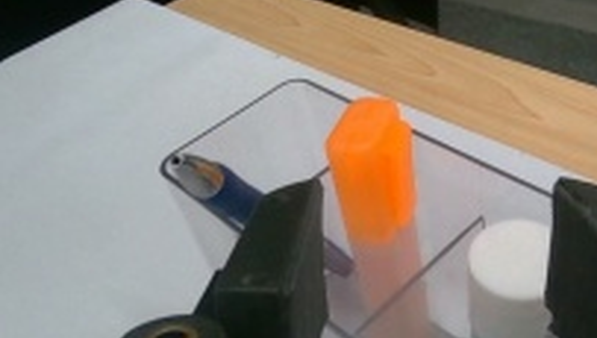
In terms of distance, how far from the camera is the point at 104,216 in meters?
0.36

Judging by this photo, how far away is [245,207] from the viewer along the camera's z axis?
0.597ft

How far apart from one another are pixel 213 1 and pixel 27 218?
294 millimetres

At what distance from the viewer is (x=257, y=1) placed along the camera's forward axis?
1.885 feet

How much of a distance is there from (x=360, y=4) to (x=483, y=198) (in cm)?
138.4

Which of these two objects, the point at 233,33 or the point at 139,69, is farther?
the point at 233,33

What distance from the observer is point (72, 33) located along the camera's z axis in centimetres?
54.7

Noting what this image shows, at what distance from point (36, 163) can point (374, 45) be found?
0.796ft

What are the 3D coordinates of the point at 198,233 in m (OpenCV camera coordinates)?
(-0.033, 0.022, 0.221)

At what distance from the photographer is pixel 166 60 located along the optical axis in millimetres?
482

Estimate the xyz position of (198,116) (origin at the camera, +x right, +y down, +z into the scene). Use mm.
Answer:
(-61, -33, 416)

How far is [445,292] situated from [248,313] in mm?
126

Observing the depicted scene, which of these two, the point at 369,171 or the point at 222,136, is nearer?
the point at 369,171

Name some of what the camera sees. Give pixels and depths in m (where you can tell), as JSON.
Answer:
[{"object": "clear organizer", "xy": [260, 121]}, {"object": "white-capped bottle", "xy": [510, 330], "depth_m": 0.139}]

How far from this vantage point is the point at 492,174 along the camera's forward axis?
174 mm

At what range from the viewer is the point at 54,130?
440mm

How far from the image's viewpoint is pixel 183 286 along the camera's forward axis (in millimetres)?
307

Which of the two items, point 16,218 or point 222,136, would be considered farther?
point 16,218
